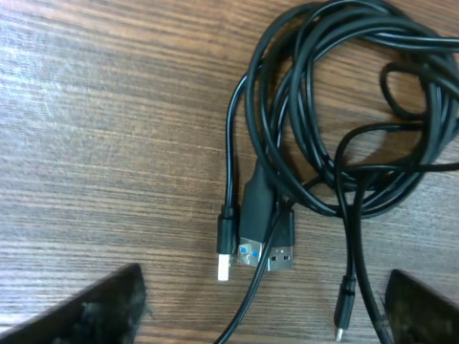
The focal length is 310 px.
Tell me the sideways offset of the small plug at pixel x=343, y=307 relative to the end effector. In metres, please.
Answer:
For the small plug at pixel x=343, y=307: 0.04 m to the right.
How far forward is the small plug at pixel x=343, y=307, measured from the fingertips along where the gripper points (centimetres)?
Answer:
Estimated 3 cm.
